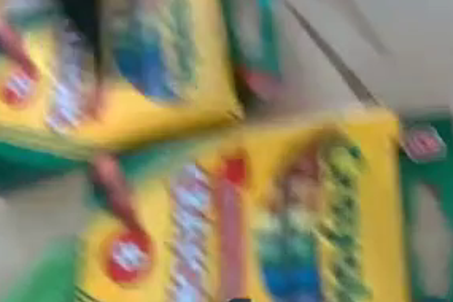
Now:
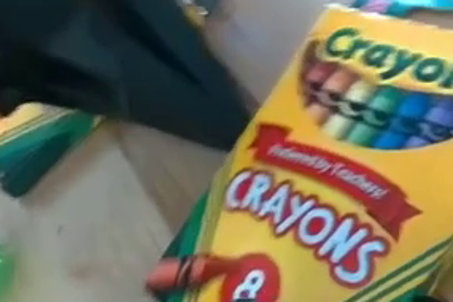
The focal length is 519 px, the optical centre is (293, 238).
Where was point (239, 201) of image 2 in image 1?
moved
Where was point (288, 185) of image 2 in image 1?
moved
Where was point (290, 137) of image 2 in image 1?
moved
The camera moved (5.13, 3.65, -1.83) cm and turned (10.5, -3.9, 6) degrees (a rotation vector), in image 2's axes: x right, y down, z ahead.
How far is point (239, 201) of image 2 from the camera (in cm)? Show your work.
In image 1: it moved, so can't triangulate
Depth by eye ≈ 13.8 cm
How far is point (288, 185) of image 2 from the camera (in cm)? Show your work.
In image 1: it moved, so can't triangulate
Depth by eye ≈ 13.1 cm
